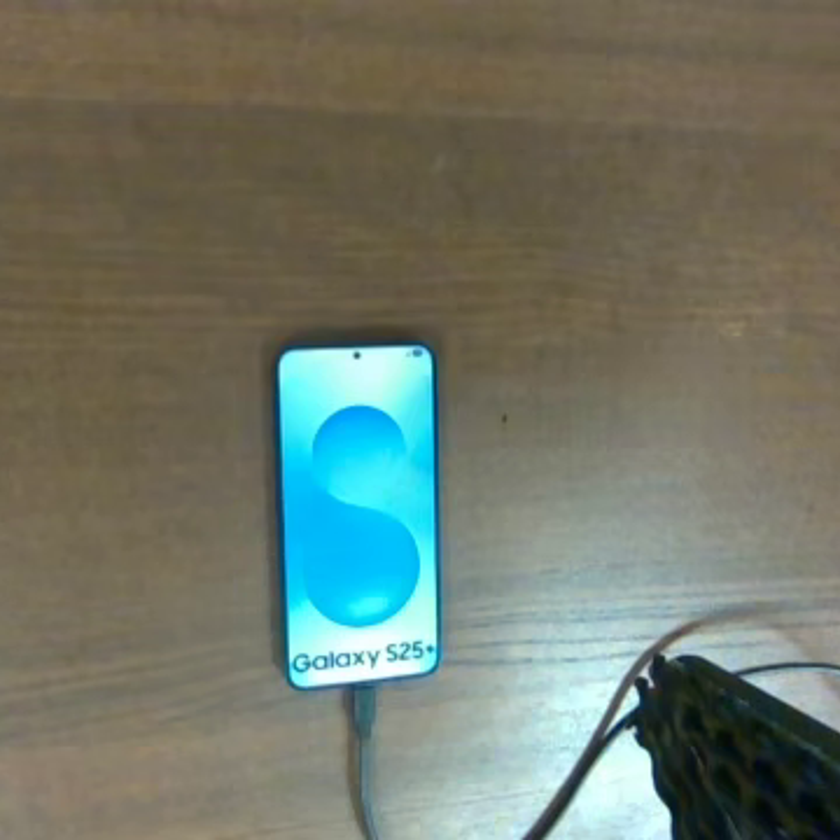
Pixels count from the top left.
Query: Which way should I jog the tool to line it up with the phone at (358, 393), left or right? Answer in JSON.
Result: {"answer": "right"}
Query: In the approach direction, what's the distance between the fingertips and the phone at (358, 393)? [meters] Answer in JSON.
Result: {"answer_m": 0.242}
